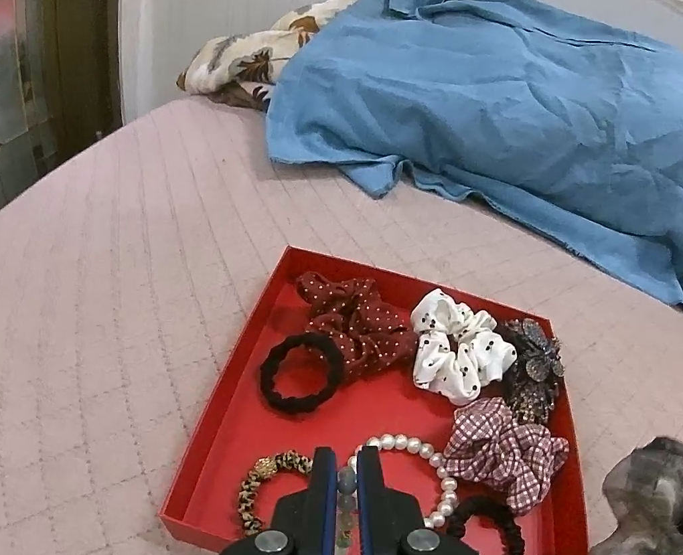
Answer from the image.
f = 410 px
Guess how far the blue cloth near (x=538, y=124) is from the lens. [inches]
20 in
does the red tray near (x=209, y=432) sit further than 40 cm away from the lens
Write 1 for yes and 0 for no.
0
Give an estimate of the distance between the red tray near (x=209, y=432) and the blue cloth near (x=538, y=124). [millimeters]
547 mm
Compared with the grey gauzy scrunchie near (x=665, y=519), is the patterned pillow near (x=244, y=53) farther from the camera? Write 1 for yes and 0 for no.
1
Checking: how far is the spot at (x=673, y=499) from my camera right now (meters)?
0.09 m
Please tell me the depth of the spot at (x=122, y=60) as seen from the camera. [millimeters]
885 mm
